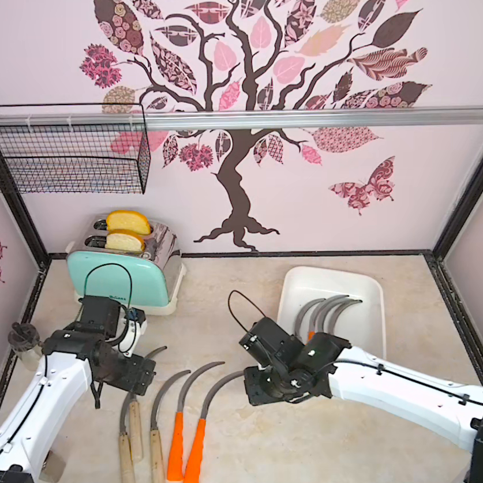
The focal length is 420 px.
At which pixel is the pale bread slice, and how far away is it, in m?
(123, 240), 0.998 m
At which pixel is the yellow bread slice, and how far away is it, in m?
(121, 218), 1.017 m
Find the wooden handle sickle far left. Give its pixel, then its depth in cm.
(128, 475), 83.6 cm
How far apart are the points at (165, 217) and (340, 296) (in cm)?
53.5
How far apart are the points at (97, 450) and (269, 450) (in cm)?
36.1
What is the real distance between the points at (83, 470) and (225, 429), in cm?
30.2
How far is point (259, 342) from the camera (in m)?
0.647
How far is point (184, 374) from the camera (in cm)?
99.6
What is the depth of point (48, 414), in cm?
49.5
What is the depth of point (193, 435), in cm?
89.6
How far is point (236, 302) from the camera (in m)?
1.134
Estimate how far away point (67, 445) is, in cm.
89.6
